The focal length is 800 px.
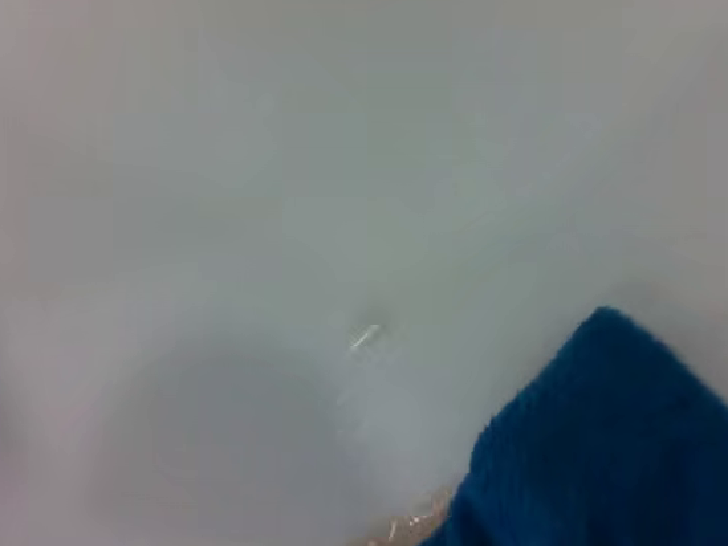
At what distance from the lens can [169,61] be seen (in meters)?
0.252

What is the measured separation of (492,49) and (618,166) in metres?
0.048

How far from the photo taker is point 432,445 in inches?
8.73

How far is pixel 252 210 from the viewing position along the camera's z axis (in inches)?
9.46

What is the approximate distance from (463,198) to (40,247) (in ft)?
0.443

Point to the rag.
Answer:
[618,460]

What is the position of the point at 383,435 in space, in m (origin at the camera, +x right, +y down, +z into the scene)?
(0.006, 0.045, 0.225)

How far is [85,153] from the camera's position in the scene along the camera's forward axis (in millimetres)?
256

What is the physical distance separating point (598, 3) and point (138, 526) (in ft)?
0.650

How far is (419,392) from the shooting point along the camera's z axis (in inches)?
8.81

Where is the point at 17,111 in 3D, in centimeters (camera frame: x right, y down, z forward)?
(-11.2, -5.2, 26.3)

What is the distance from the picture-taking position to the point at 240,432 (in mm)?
236

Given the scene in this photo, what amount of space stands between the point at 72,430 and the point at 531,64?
174 millimetres

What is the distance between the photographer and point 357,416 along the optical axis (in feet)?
0.747

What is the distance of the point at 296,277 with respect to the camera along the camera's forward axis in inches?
9.27
